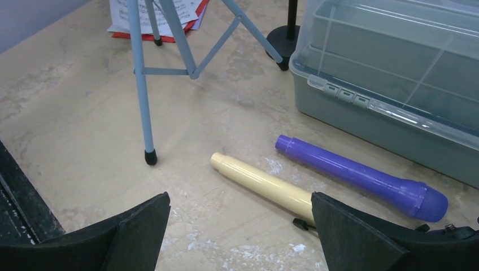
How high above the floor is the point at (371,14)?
It's 8.0 in up.
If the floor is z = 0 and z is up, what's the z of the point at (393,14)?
Its height is 8.1 in.
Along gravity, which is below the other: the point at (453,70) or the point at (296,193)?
It's the point at (296,193).
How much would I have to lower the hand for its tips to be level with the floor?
The tips are 8.7 in up.
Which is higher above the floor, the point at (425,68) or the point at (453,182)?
The point at (425,68) is higher.
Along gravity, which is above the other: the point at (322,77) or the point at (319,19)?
The point at (319,19) is higher.
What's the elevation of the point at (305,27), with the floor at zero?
It's 6.7 in up.
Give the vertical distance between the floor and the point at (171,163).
It's 0.0 in up.
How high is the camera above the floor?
The camera is at 14.3 in.
